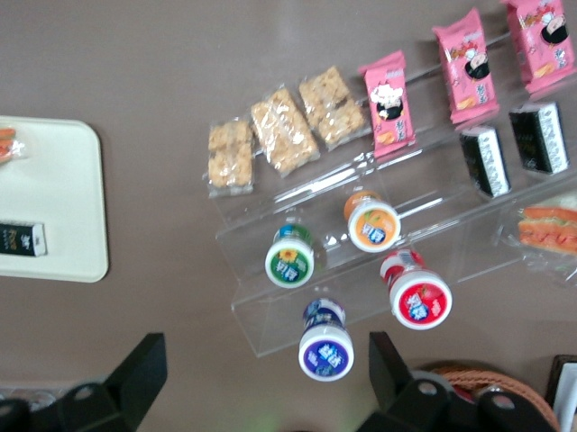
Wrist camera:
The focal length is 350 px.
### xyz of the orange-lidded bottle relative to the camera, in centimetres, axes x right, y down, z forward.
[8.5, 0.7, 37.3]

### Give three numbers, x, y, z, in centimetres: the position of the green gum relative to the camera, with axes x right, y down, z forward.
[-0.4, 4.5, 38.7]

